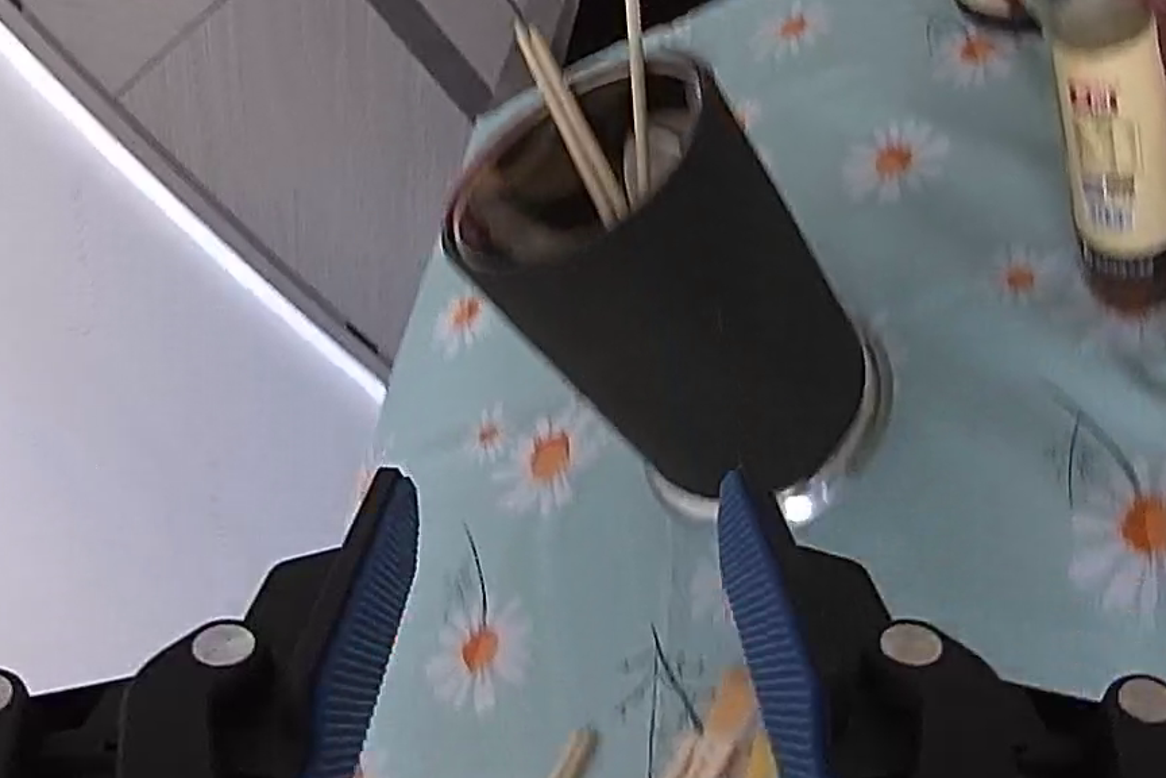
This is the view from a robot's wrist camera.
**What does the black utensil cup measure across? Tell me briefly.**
The breadth of the black utensil cup is about 3.9 in.

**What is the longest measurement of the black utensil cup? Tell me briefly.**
The estimated length of the black utensil cup is 7.6 in.

